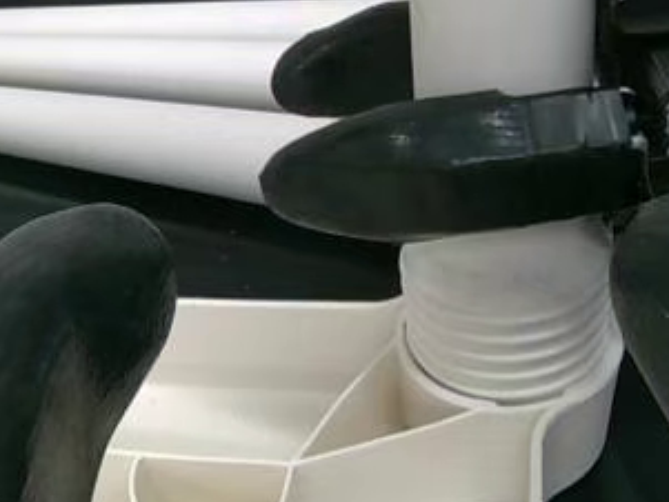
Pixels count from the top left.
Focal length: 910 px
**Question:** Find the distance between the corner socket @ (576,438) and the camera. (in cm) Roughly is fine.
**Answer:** 21 cm

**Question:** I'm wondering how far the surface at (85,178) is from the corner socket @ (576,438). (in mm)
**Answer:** 230 mm

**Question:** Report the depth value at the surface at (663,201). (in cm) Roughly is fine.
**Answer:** 10 cm

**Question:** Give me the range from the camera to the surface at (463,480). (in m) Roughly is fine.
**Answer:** 0.21 m

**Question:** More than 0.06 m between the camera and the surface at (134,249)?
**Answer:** yes

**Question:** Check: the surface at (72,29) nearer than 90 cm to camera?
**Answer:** yes

